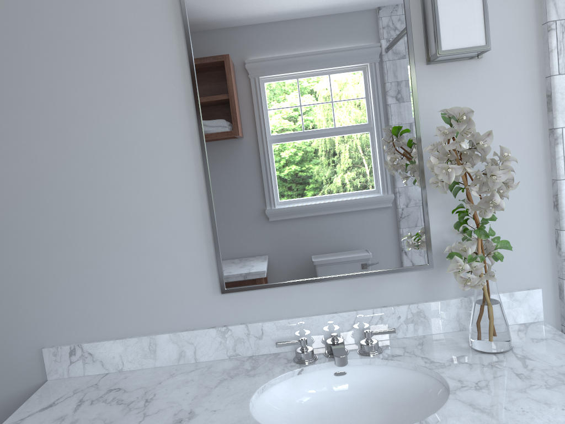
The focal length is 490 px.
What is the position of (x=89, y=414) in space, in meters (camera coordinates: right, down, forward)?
(-0.53, 0.56, 1.35)

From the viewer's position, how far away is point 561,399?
114 centimetres

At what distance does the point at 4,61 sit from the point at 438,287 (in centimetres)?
157

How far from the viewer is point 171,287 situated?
1.62m

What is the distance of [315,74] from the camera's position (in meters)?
1.52

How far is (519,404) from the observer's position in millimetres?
1139

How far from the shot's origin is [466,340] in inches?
60.4

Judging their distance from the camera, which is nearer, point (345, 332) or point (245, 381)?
point (245, 381)

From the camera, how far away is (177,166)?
1.57 meters

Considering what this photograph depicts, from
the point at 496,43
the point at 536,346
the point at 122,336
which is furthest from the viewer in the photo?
the point at 122,336

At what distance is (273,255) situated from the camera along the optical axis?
1578mm

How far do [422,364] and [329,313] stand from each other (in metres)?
0.34

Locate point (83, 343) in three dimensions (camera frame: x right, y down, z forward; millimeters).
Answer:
(-662, 436, 1623)

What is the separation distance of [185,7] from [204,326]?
3.32 feet

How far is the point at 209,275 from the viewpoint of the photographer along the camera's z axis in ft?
5.29

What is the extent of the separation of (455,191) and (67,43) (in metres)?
1.27

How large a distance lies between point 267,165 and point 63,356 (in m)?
0.93

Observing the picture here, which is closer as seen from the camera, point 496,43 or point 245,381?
point 245,381

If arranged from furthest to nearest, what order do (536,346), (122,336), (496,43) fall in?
(122,336) > (496,43) > (536,346)

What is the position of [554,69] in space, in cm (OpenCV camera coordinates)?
(84, -44, 150)

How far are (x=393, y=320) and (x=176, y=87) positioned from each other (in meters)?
1.03

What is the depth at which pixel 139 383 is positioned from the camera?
4.98 ft

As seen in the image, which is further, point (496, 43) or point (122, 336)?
point (122, 336)
